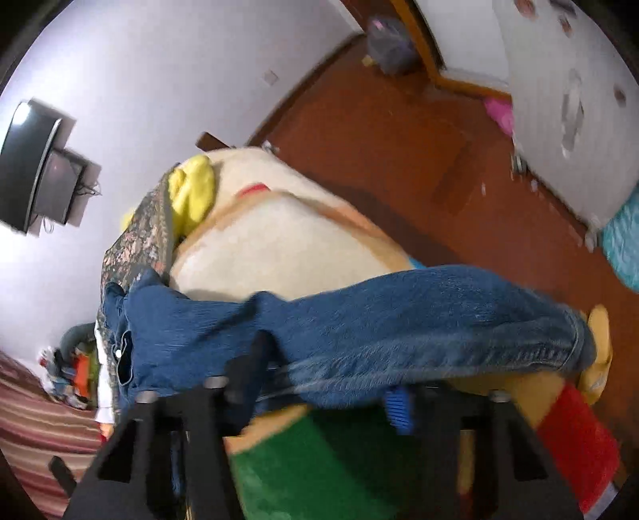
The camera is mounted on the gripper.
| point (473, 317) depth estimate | 3.0 inches |
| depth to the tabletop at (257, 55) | No tabletop visible |
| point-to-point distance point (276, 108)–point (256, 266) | 63.6 inches |
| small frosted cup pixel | Not in view |
